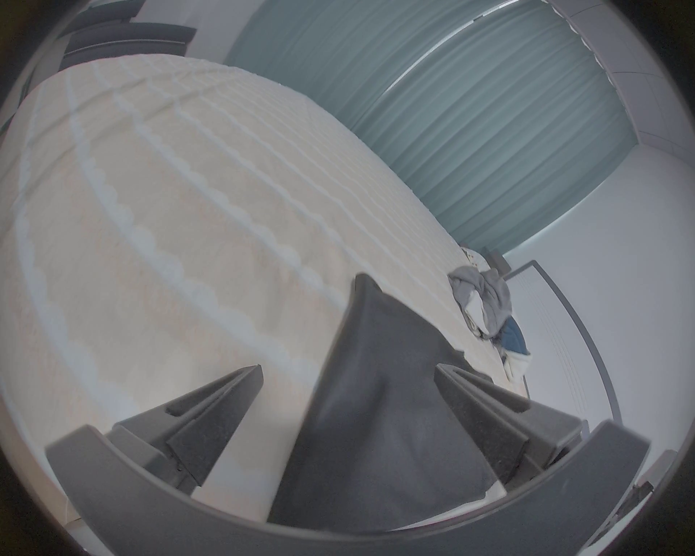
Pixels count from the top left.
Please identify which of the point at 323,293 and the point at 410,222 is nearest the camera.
the point at 323,293

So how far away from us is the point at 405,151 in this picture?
48.1 inches

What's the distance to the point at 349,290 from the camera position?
7.6 inches

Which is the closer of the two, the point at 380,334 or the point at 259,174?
the point at 380,334

